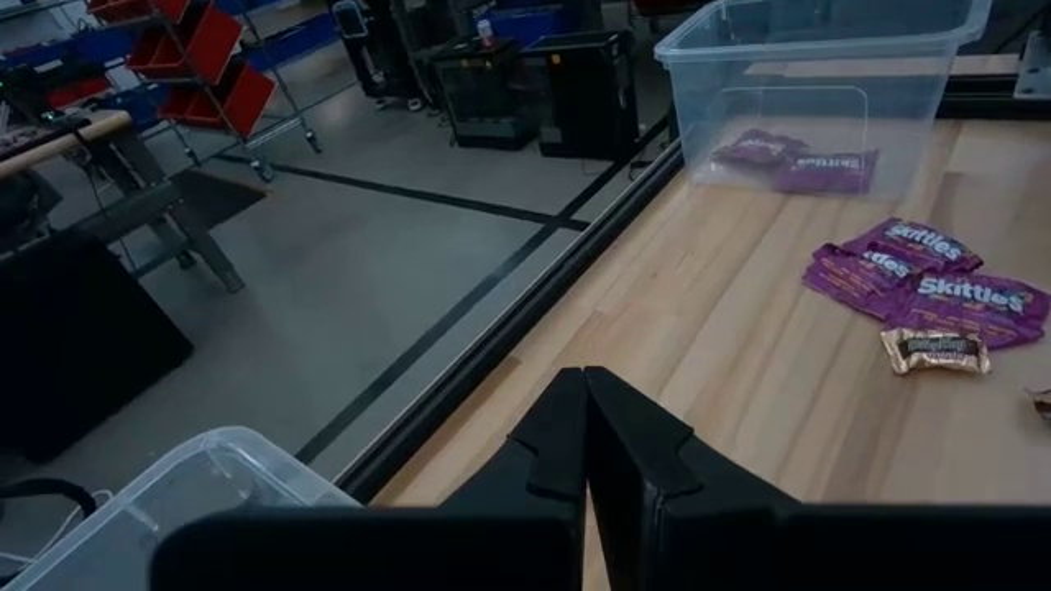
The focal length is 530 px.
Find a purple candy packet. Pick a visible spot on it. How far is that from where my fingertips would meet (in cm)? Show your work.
Where the fingertips would meet: at (578, 392), depth ≈ 11.0 cm
Purple candy packet: at (862, 279), depth ≈ 40.4 cm
Ahead = object depth - fingertip depth = 40.4 - 11.0 = 29.4 cm
Right of the fingertips ≈ 24.6 cm
Down from the fingertips ≈ -3.4 cm
Distance = √(ahead² + right² + down²) = √(29.4² + 24.6² + (-3.4)²) = 38.5 cm
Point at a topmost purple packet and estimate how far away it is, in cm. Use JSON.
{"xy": [907, 238], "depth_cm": 42.0}
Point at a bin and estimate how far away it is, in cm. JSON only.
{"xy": [812, 71], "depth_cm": 44.3}
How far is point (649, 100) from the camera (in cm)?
296.4
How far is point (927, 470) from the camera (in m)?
0.294
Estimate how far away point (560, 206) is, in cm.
234.9
